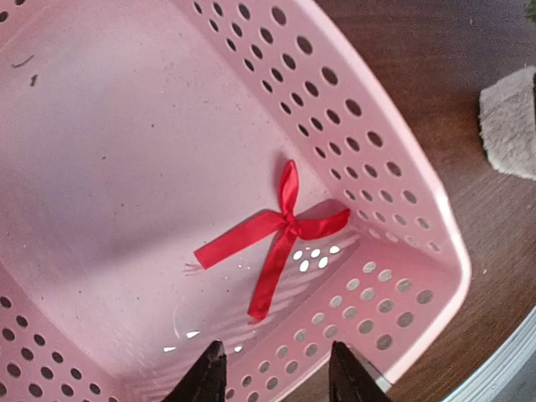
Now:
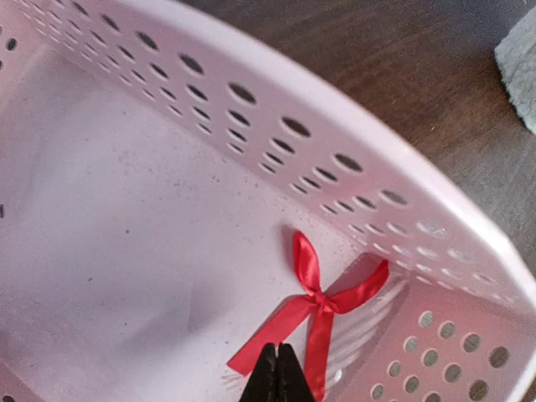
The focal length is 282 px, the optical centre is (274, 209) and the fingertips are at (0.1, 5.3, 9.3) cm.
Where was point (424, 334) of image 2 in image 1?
[366, 277]
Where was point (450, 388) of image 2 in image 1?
[382, 316]
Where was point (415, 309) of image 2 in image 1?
[362, 259]
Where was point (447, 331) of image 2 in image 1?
[386, 276]
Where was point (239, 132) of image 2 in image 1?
[278, 68]
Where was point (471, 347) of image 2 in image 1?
[404, 288]
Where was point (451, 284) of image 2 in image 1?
[397, 235]
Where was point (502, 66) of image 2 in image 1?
[483, 105]
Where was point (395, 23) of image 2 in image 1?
[407, 43]
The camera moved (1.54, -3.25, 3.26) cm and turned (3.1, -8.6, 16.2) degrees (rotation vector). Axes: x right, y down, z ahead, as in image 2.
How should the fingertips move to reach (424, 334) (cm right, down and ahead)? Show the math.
In image 1: (366, 277)
Lens distortion: too large to triangulate
Estimated depth ≈ 11.9 cm
Right of the camera ≈ 7.5 cm
Down from the camera ≈ 6.3 cm
From the fingertips = (right, down, depth) - fingertips = (7.5, 6.3, 11.9) - (0.1, 5.3, 9.3) = (7.4, 1.0, 2.6) cm
Is that point where the fingertips would close? no
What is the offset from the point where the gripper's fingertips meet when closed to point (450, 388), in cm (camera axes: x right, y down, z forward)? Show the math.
In image 1: (382, 316)
Lens distortion: too large to triangulate
Estimated depth ≈ 8.5 cm
Right of the camera ≈ 7.3 cm
Down from the camera ≈ 7.4 cm
From the fingertips = (right, down, depth) - fingertips = (7.3, 7.4, 8.5) - (0.1, 5.3, 9.3) = (7.2, 2.1, -0.8) cm
Is that point where the fingertips would close? no
